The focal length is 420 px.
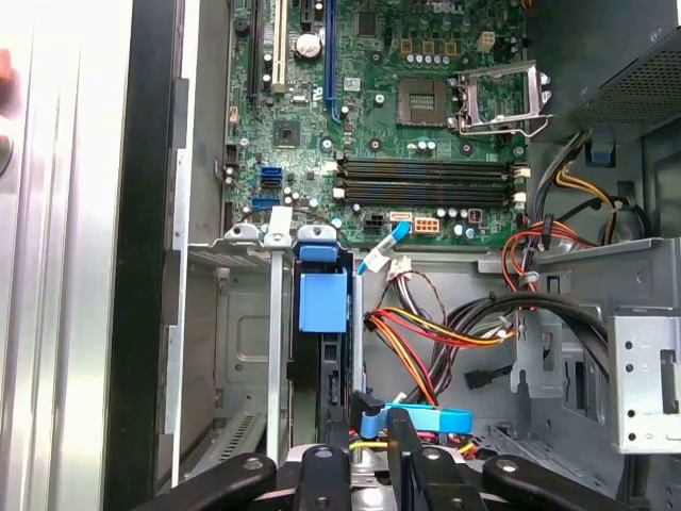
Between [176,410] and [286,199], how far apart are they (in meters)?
0.186

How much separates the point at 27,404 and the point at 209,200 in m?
0.225

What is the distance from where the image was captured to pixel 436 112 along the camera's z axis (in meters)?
0.342

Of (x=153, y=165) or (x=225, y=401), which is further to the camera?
(x=225, y=401)

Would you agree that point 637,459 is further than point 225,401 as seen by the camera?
No

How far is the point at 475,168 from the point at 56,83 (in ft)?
1.170

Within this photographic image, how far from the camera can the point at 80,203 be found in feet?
1.135

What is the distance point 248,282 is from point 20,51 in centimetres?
27.5

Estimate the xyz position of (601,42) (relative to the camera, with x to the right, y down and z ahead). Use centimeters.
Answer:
(16.5, -13.8, 26.3)

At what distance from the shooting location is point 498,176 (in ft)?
1.101

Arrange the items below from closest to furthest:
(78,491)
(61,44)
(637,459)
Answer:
(637,459) → (78,491) → (61,44)

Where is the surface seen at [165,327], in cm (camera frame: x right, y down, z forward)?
(-7.2, 2.7, 17.3)

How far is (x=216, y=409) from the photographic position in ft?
1.070

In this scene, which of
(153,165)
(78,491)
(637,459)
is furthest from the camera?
(78,491)

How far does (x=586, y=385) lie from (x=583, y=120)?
0.205 metres

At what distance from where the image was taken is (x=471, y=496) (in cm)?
8.7

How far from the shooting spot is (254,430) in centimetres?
27.5

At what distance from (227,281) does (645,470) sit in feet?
0.944

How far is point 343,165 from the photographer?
1.071ft

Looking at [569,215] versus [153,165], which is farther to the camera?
[569,215]

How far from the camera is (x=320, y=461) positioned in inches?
4.24

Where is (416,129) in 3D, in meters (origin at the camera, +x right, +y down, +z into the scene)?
(0.062, -0.108, 0.343)

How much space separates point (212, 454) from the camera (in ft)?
0.759
